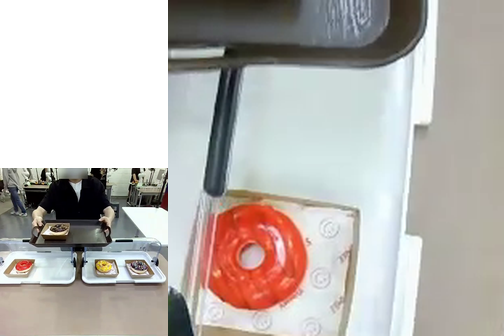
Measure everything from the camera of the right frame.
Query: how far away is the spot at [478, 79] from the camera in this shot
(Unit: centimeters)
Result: Around 54.0 centimeters.
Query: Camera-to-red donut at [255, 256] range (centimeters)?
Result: Its depth is about 49.5 centimeters.
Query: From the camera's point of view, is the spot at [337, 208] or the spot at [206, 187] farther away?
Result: The spot at [337, 208] is more distant.
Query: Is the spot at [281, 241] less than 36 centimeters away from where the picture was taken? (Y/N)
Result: N
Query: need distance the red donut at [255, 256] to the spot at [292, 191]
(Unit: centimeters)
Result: 6.9 centimeters
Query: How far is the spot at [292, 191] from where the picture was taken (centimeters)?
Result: Depth: 52.4 centimeters.
